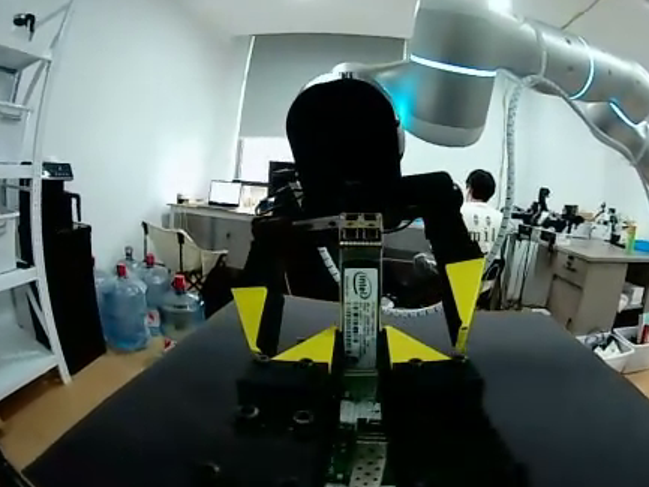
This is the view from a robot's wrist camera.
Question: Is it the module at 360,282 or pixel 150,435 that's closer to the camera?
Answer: the module at 360,282

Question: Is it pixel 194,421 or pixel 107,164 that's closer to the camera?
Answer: pixel 194,421

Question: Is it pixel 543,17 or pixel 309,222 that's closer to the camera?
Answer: pixel 309,222

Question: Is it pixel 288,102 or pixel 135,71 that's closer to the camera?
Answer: pixel 135,71

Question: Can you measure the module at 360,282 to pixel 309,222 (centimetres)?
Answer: 10.6 centimetres

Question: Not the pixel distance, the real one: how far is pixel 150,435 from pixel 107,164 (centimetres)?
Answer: 211.7 centimetres

